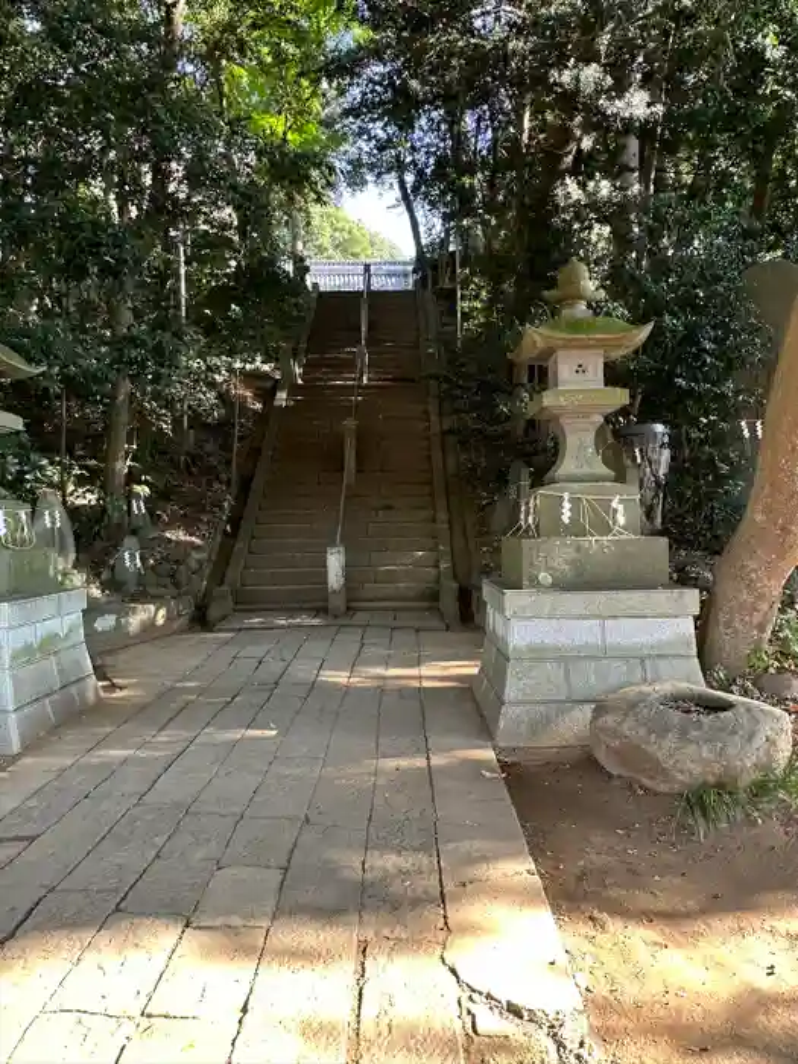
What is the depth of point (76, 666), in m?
4.992
